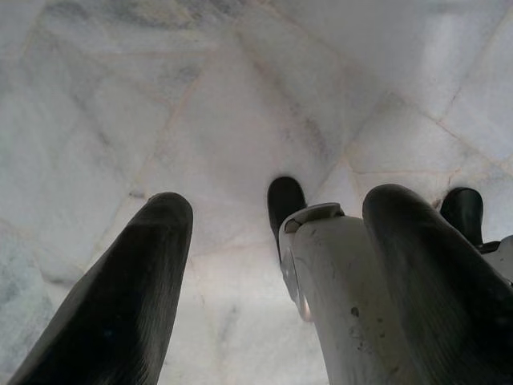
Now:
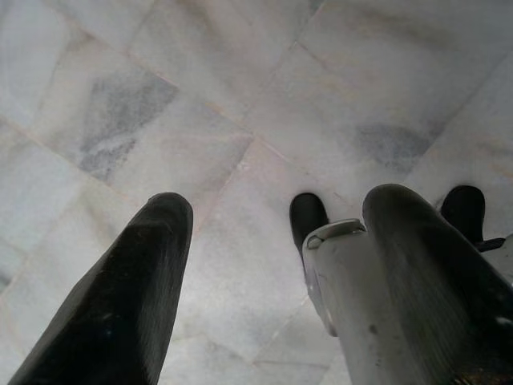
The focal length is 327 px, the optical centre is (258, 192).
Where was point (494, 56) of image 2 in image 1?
out of view
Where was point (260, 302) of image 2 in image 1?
hidden
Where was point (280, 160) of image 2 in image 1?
hidden
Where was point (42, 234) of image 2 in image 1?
hidden
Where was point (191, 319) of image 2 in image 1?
[284, 353]
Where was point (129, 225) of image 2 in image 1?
on the gripper
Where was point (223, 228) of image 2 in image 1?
hidden
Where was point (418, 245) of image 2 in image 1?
on the gripper
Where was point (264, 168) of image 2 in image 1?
hidden
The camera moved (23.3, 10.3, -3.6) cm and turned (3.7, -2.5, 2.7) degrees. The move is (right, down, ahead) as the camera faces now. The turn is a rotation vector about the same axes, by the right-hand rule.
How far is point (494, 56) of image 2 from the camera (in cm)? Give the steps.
Same point in image 1: out of view, so can't triangulate
Estimated depth: about 59.5 cm
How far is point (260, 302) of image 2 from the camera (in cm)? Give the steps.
Same point in image 1: hidden, so can't triangulate
Estimated depth: about 64.9 cm
